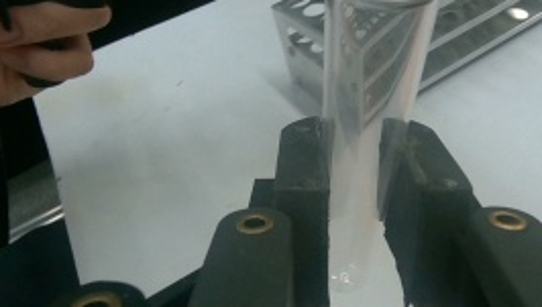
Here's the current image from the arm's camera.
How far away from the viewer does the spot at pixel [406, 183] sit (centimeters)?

In this image, the depth of the spot at pixel [406, 183] is roughly 8.2 cm.

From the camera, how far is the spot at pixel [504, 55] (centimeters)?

The range from the camera to the spot at pixel [504, 55] is 34.6 cm.

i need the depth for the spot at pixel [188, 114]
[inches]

The depth of the spot at pixel [188, 114] is 15.7 in.

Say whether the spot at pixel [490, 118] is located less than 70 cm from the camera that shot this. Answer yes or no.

Yes.

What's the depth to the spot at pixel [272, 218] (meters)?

From where the picture was taken, the spot at pixel [272, 218] is about 0.076 m away.

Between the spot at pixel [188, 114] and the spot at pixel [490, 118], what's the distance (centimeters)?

The distance from the spot at pixel [188, 114] to the spot at pixel [490, 118] is 24.8 cm.

